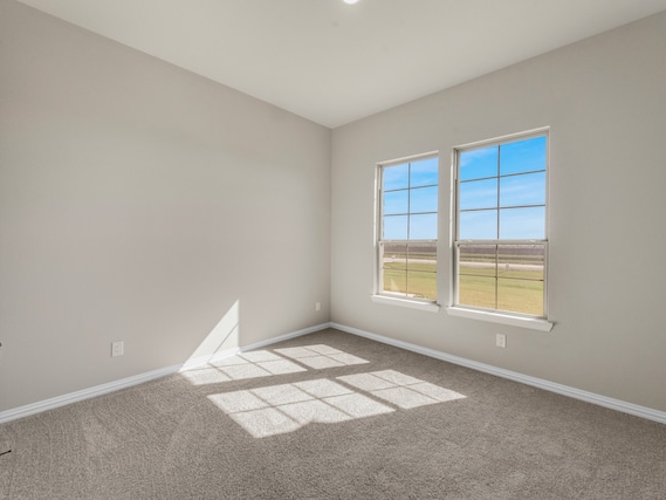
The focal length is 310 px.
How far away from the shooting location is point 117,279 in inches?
106

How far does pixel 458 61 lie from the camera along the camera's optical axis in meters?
2.94

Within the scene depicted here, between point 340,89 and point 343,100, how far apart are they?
0.26 meters

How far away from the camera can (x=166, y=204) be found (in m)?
2.99

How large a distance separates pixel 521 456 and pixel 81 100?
4.07 metres

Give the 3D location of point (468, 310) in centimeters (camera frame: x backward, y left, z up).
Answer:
(-329, -142, -64)

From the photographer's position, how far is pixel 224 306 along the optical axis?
136 inches

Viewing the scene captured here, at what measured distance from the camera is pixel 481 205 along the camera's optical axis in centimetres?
330

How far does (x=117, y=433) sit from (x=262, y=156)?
2991 mm

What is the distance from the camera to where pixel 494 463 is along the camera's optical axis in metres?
1.89

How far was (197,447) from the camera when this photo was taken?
6.50ft

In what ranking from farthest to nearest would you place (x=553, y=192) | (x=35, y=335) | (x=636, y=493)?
(x=553, y=192) > (x=35, y=335) > (x=636, y=493)

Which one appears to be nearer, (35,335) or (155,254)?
(35,335)

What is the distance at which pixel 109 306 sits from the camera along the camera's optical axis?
104 inches

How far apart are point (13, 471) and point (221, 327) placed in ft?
6.01

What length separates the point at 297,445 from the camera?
6.66ft

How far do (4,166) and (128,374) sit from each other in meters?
1.84

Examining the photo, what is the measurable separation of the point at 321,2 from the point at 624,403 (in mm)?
3816

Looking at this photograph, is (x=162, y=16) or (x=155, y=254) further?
(x=155, y=254)

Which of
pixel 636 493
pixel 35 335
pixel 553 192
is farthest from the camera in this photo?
pixel 553 192

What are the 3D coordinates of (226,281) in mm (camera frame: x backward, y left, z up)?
(-3478, 1182, -351)

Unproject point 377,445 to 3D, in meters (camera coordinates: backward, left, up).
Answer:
(-2.04, -0.29, -1.27)
